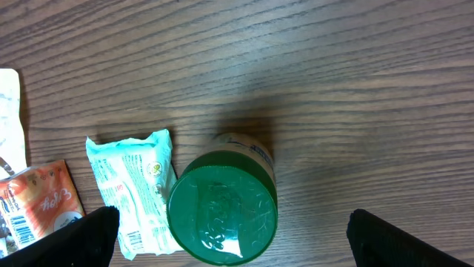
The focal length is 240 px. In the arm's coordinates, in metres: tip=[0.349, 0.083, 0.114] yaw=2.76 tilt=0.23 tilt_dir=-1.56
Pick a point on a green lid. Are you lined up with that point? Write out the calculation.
Green lid: pixel (223, 215)
Going straight down, the gripper lands at: (240, 183)
Offset right in the image ≈ -0.009 m
Offset up in the image ≈ -0.020 m
Image right, in the arm's axes = (cos(yaw), sin(yaw)) = (cos(2.76), sin(2.76)) = (-0.928, 0.372)
Image up, in the arm's axes = (-sin(yaw), cos(yaw)) = (-0.372, -0.928)
Move = offset right × image right + offset up × image up = -0.009 × (-0.928, 0.372) + (-0.020) × (-0.372, -0.928) = (0.016, 0.015) m
Target = tip + move = (0.349, 0.083) + (0.016, 0.015) = (0.365, 0.098) m
Length of the move = √(0.016² + 0.015²) = 0.022 m
Lined up (within 0.02 m)? 0.022 ≥ 0.02, so no
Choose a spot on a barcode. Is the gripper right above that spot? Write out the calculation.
Barcode: pixel (134, 236)
Going straight down, the gripper lands at: (240, 183)
Offset right in the image ≈ -0.104 m
Offset up in the image ≈ -0.091 m
Image right, in the arm's axes = (cos(yaw), sin(yaw)) = (cos(2.76), sin(2.76)) = (-0.928, 0.372)
Image up, in the arm's axes = (-sin(yaw), cos(yaw)) = (-0.372, -0.928)
Move = offset right × image right + offset up × image up = -0.104 × (-0.928, 0.372) + (-0.091) × (-0.372, -0.928) = (0.130, 0.046) m
Target = tip + move = (0.349, 0.083) + (0.130, 0.046) = (0.479, 0.129) m
Length of the move = √(0.130² + 0.046²) = 0.138 m
Lined up (within 0.02 m)? 0.138 ≥ 0.02, so no
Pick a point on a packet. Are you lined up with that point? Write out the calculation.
Packet: pixel (130, 162)
Going straight down, the gripper lands at: (240, 183)
Offset right in the image ≈ -0.096 m
Offset up in the image ≈ -0.014 m (as if seen from straight overhead; perspective puts the point's pixel above the landing spot)
Image right, in the arm's axes = (cos(yaw), sin(yaw)) = (cos(2.76), sin(2.76)) = (-0.928, 0.372)
Image up, in the arm's axes = (-sin(yaw), cos(yaw)) = (-0.372, -0.928)
Move = offset right × image right + offset up × image up = -0.096 × (-0.928, 0.372) + (-0.014) × (-0.372, -0.928) = (0.094, -0.023) m
Target = tip + move = (0.349, 0.083) + (0.094, -0.023) = (0.443, 0.060) m
Length of the move = √(0.094² + (-0.023)²) = 0.097 m
Lined up (within 0.02 m)? 0.097 ≥ 0.02, so no
